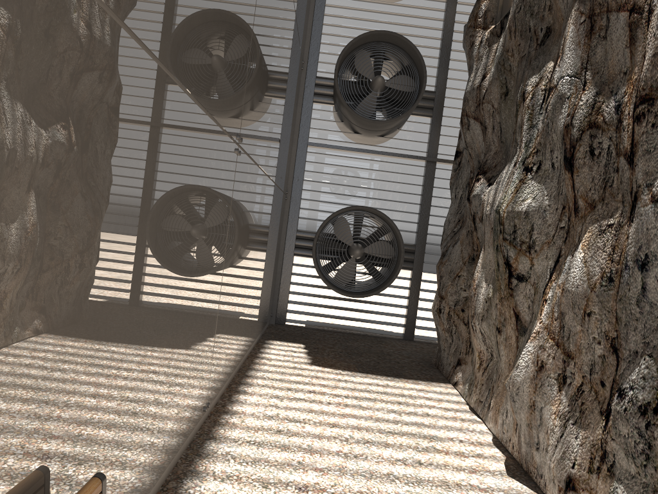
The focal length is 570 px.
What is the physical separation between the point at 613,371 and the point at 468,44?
6.22m

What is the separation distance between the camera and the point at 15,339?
1689mm

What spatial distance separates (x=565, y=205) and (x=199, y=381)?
11.3ft

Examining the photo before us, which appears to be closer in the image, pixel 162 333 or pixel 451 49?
pixel 162 333

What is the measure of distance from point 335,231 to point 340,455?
595cm

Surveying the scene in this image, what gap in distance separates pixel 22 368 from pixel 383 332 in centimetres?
978

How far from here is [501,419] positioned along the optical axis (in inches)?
224

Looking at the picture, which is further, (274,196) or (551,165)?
(274,196)

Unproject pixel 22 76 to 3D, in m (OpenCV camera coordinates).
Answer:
(-0.83, -0.46, 1.55)

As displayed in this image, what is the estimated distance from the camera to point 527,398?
4.78m

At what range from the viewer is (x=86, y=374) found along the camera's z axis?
2258 millimetres

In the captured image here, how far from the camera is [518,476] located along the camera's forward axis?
4856 mm

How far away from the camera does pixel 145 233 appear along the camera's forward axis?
2.77 meters

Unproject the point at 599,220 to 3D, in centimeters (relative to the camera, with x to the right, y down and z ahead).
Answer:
(204, -20, 429)

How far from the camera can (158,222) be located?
2.96 m

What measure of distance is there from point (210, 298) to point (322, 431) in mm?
1756

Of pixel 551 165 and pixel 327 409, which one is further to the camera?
pixel 327 409

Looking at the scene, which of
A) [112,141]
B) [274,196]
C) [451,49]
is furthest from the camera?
[451,49]

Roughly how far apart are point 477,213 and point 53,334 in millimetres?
6320

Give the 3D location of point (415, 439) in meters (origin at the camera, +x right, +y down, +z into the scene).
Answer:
(0.83, 1.85, 5.47)

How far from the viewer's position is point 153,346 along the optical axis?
3.15 metres

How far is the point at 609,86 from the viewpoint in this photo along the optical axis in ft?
14.6

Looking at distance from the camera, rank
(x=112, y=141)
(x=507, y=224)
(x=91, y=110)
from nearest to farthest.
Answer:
(x=91, y=110), (x=112, y=141), (x=507, y=224)
